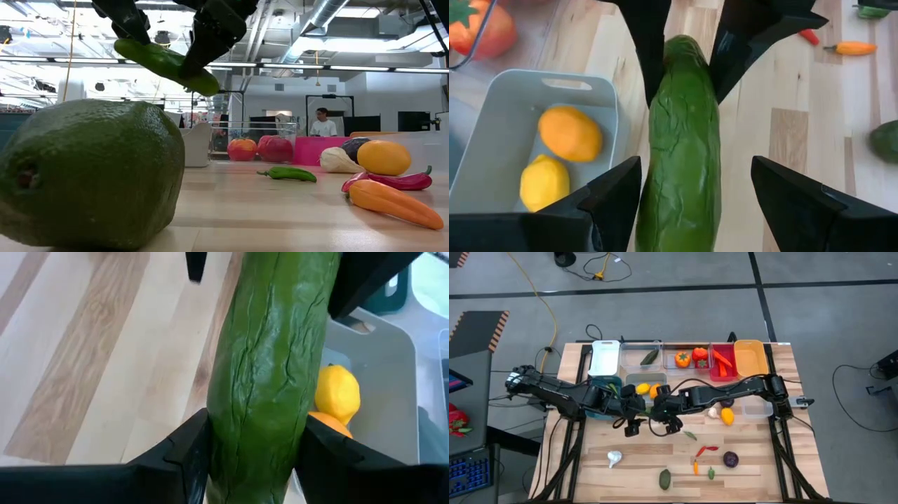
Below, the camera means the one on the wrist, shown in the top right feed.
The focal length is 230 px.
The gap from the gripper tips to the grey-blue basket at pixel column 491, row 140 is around 244 mm.
